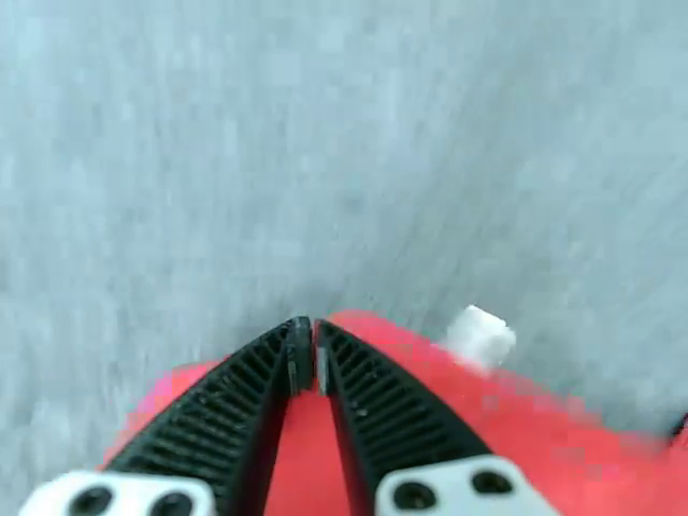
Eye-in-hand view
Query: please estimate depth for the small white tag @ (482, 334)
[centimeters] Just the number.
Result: 18.1
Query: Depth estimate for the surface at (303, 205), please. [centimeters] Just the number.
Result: 17.8
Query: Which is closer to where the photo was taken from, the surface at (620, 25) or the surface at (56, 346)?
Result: surface at (56, 346)
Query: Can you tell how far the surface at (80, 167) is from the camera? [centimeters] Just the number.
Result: 17.0
